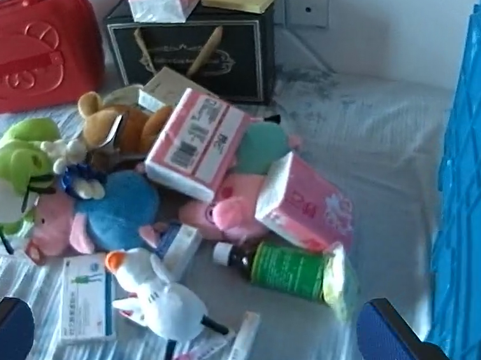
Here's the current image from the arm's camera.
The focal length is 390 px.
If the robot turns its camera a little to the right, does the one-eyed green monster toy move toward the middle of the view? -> no
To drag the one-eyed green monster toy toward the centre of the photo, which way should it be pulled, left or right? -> right
